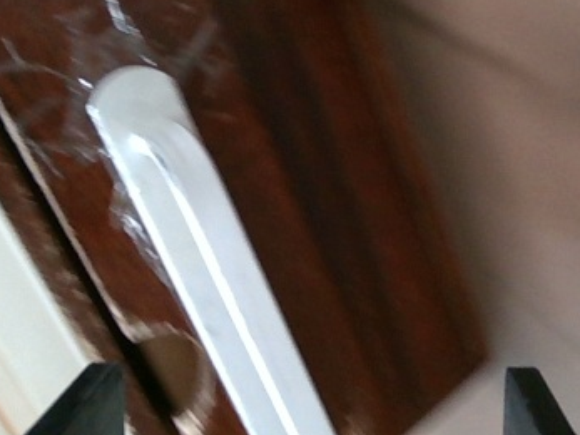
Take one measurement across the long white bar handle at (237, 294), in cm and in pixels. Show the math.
True span ≈ 3.3 cm
Endpoints: (190, 316), (267, 280)
Span in pixels = √((267 - 190)² + (316 - 280)²) = 85 px
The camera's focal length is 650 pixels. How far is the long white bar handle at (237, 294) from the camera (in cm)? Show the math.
Depth = focal length · true span / span in pixels = 650 · 3.3 / 85 = 25.2 cm
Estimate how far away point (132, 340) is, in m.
0.291
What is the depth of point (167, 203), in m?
0.243
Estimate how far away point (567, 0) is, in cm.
25.4
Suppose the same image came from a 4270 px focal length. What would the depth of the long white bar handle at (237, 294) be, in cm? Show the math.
Depth = focal length · true span / span in pixels = 4270 · 3.3 / 85 = 165.8 cm
